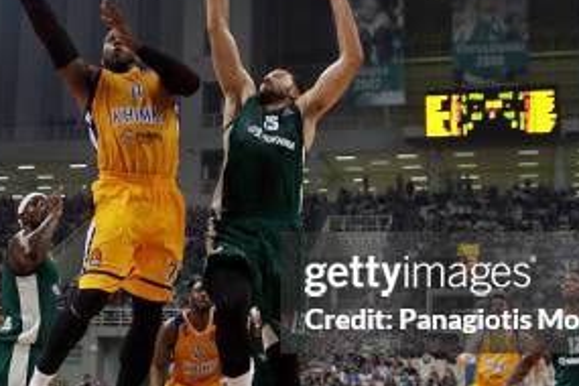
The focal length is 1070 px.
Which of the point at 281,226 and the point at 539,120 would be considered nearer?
the point at 281,226

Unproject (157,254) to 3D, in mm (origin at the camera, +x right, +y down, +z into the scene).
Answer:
(-639, 301, 5155)

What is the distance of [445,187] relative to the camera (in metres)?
38.0

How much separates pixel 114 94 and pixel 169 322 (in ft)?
13.0

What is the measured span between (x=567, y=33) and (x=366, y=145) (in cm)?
962

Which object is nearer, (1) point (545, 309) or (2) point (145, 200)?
(2) point (145, 200)

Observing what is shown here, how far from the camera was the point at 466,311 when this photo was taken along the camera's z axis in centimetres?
3107

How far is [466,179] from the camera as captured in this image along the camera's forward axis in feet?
123

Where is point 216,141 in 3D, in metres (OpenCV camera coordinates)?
(-2.55, -1.80, 37.16)

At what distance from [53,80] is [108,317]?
12.3 m

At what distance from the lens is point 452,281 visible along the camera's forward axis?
32.3 metres

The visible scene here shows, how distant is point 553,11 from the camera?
138 ft

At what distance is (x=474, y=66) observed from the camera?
3415cm

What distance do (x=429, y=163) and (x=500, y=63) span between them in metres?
5.98

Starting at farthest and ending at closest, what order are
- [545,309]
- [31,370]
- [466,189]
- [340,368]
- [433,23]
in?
1. [433,23]
2. [466,189]
3. [340,368]
4. [545,309]
5. [31,370]

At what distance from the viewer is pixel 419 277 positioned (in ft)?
107

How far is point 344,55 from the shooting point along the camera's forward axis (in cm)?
557

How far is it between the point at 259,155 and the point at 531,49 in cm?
3825

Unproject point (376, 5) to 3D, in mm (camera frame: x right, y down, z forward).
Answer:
(2806, -6090, 34968)

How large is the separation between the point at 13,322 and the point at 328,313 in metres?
25.1

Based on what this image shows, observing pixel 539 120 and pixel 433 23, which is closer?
pixel 539 120

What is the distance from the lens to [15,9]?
137 ft

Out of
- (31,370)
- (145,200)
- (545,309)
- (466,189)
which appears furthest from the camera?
(466,189)
